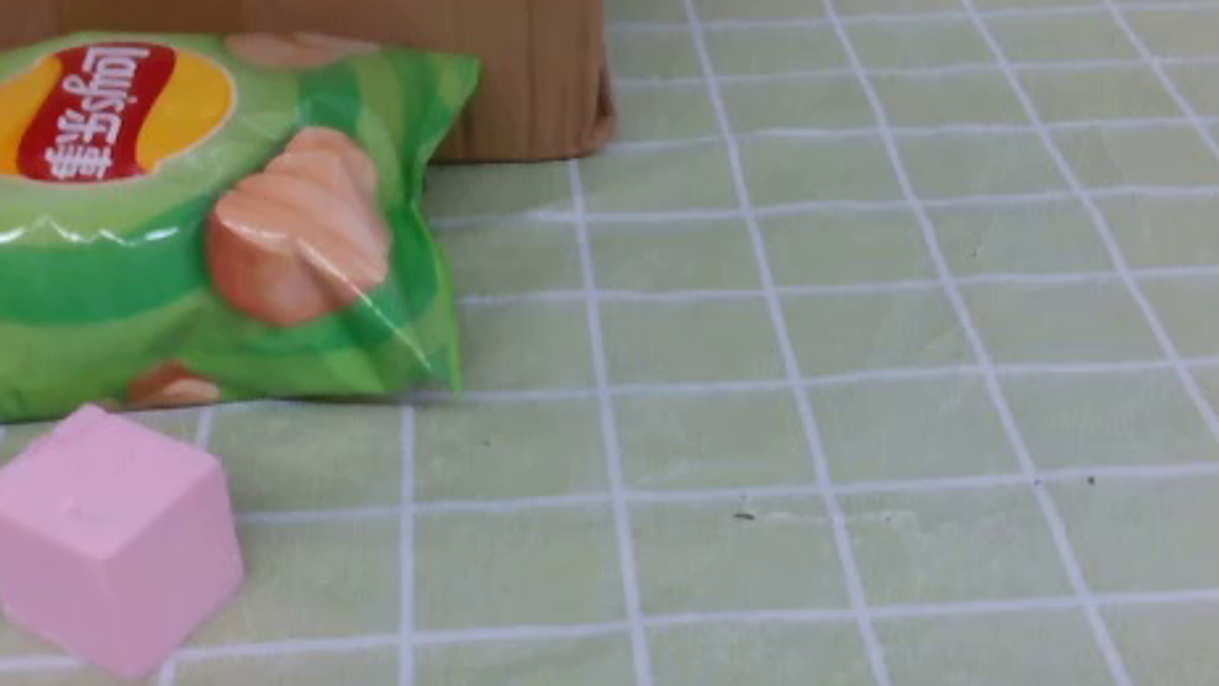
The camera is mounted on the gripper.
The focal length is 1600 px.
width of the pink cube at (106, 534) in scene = 5.5 centimetres
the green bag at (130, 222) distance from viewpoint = 35.7 centimetres
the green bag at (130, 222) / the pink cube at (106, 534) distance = 8.2 centimetres
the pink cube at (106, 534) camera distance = 31.3 centimetres
